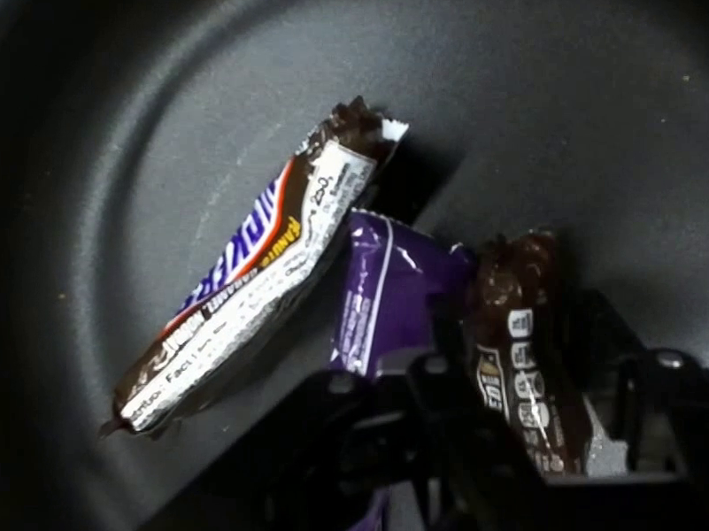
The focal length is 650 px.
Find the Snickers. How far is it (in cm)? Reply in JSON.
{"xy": [260, 280], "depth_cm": 19.0}
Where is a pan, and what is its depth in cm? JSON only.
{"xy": [534, 86], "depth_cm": 19.6}
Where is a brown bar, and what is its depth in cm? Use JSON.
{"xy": [525, 334], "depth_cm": 16.7}
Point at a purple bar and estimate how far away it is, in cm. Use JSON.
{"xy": [392, 288], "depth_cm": 17.3}
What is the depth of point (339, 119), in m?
0.183
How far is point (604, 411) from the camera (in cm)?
14.3
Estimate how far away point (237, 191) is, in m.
0.221
